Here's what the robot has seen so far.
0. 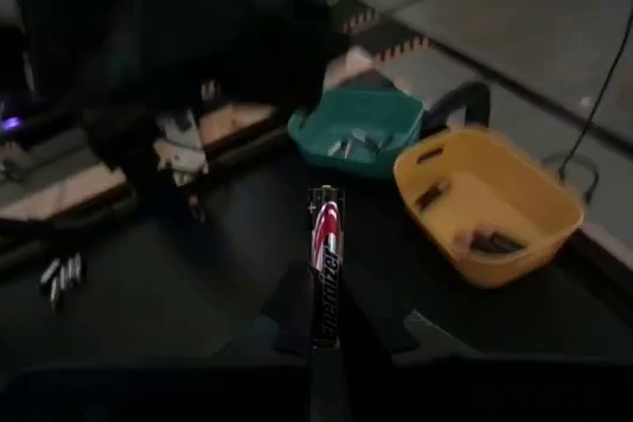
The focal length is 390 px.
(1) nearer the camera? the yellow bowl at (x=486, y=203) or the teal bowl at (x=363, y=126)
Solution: yellow bowl
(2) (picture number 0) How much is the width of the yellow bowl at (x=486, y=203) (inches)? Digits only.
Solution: 6.4
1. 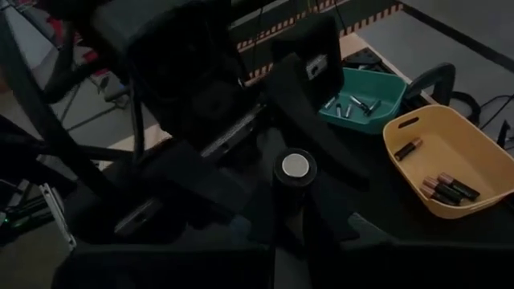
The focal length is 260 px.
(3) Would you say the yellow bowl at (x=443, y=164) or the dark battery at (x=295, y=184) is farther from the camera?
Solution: yellow bowl
